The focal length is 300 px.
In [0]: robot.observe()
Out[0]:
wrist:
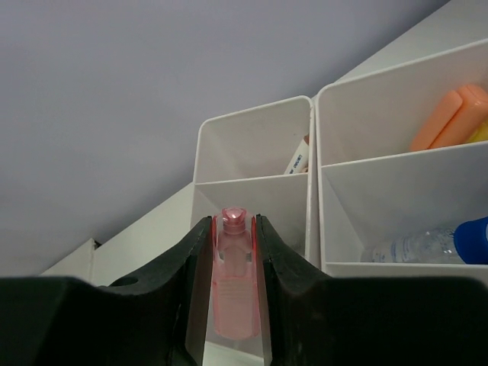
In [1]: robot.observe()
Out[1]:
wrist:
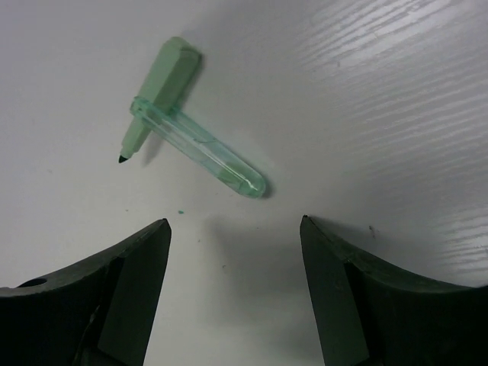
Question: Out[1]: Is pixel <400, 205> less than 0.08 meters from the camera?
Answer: no

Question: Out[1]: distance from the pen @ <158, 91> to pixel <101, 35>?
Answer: 0.068 meters

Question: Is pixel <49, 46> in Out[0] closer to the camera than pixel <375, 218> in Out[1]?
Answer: no

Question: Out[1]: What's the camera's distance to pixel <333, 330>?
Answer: 0.095 meters

